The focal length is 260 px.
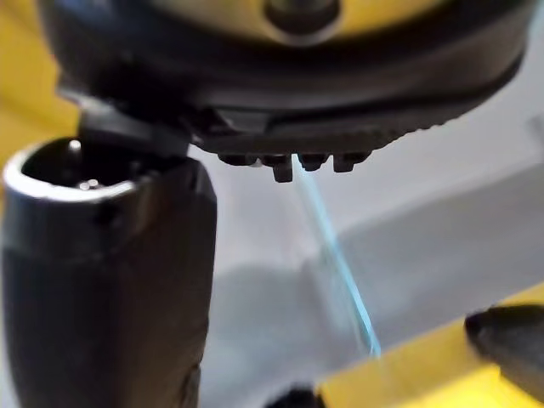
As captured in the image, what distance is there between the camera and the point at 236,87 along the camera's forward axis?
0.143 ft

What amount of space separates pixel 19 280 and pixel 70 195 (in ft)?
0.061

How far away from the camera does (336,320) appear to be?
886mm

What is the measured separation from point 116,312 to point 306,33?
0.058m

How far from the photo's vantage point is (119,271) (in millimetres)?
46

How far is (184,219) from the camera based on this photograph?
5.6 centimetres

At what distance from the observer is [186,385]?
78 mm

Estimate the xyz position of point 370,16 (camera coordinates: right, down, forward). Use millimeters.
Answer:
(13, -29, 37)

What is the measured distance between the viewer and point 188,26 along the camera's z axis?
37 millimetres

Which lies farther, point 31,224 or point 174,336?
point 174,336

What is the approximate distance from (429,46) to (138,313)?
7.0 cm

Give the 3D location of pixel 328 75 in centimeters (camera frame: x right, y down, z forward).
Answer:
(0.8, -2.3, 4.2)

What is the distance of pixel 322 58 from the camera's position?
4.0cm

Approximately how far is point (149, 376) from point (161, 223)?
36 millimetres

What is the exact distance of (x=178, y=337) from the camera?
6.3cm

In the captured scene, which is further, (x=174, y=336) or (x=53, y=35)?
(x=174, y=336)

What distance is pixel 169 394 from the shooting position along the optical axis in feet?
0.224

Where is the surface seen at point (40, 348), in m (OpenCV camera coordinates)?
(-0.043, 0.024, 0.045)
